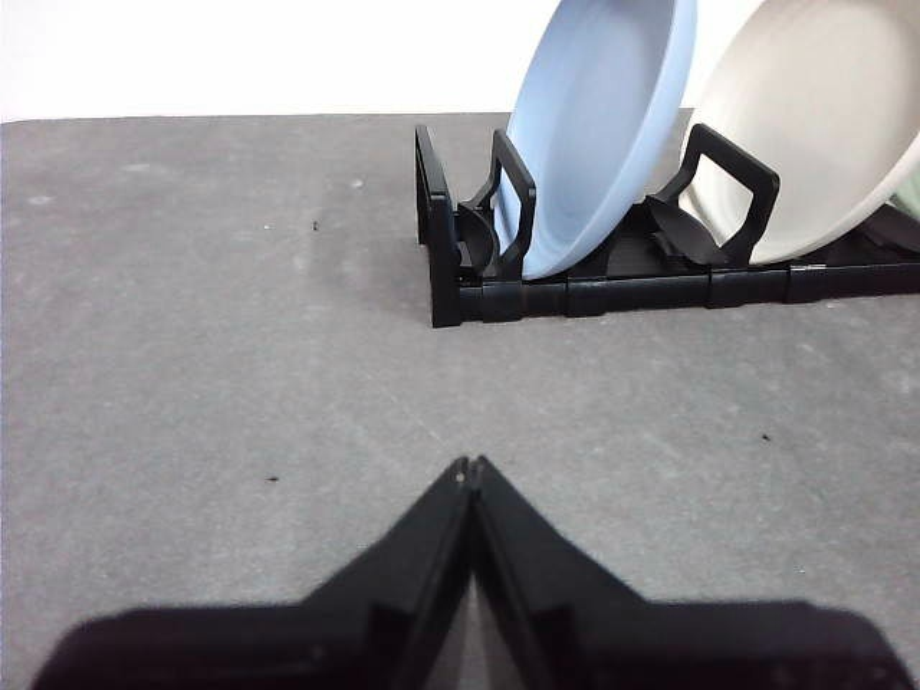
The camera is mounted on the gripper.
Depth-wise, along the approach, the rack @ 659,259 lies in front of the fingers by 316 millimeters.
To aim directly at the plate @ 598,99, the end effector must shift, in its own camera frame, up.
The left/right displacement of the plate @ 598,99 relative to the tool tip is 74 millimeters right.
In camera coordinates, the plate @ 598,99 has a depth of 386 millimeters.
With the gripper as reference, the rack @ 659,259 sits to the right.
